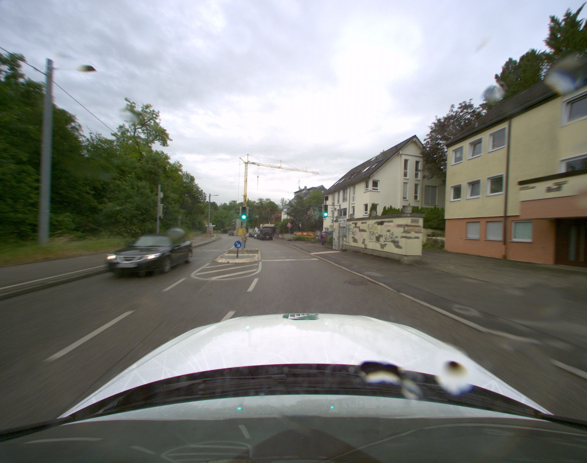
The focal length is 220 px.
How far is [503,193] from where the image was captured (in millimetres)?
12470

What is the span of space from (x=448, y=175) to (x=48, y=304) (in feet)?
69.0

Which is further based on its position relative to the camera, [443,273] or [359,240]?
[359,240]

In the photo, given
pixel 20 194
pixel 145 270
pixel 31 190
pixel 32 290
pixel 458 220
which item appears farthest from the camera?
pixel 458 220

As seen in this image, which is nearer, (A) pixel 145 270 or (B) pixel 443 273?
(B) pixel 443 273

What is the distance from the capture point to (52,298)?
4.97 meters

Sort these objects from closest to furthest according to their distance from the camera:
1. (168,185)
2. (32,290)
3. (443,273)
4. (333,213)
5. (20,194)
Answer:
(32,290), (443,273), (20,194), (168,185), (333,213)

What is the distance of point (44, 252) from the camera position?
9.12m

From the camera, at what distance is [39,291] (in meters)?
5.50

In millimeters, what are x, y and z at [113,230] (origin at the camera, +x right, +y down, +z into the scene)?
(-14150, -9, 16901)

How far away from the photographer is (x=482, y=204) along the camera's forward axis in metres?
13.7

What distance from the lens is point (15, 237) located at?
9756mm

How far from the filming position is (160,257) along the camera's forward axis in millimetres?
8028

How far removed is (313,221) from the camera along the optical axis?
1722 inches

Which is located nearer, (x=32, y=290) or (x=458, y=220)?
(x=32, y=290)

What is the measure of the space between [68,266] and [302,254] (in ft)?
36.0

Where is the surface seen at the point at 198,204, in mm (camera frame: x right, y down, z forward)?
(-34591, -8803, 76584)

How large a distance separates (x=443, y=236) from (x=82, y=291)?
2166cm

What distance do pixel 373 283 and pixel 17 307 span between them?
8.09 m

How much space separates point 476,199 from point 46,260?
2253 cm

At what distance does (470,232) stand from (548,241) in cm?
430

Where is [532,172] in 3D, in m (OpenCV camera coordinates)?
(11.85, -2.86, 11.07)

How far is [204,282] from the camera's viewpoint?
21.9ft
